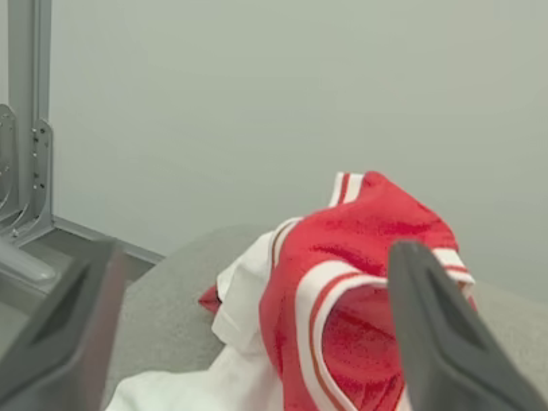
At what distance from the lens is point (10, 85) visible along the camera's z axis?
0.920 metres

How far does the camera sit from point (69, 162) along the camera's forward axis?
102.5 centimetres

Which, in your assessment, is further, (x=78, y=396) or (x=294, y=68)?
(x=294, y=68)

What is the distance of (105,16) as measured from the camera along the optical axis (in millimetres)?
907

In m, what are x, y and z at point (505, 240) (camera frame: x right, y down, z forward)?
(0.285, 0.044, 0.826)

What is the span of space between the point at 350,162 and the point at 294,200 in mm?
100

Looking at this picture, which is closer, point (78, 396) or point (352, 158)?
point (78, 396)

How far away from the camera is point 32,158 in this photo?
39.14 inches

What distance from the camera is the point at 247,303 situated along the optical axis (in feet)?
1.124

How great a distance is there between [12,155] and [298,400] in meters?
0.795

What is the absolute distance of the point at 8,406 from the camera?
7.2 centimetres

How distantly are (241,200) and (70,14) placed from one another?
36.1 cm

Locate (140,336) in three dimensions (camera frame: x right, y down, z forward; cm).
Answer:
(-8.2, 8.1, 40.0)

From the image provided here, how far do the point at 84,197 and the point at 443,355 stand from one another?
101.3 centimetres

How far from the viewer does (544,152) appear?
2.541ft

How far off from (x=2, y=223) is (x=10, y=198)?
0.136 ft

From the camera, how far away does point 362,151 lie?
850 millimetres

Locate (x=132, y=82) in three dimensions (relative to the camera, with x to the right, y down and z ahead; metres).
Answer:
(-0.202, -0.175, 0.933)

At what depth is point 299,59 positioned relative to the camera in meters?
0.839

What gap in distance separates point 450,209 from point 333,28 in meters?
0.267
